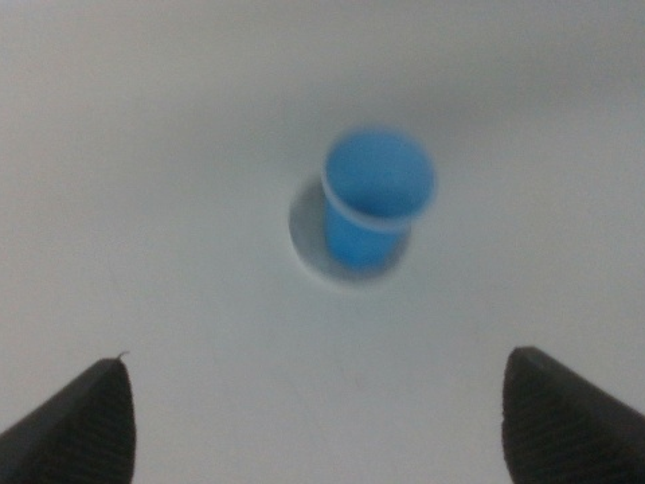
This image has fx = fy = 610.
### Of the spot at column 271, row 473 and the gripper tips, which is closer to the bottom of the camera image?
the spot at column 271, row 473

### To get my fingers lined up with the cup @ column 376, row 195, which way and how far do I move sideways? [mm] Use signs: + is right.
49

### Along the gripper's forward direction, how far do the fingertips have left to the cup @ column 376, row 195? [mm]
287

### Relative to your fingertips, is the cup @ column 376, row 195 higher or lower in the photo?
higher

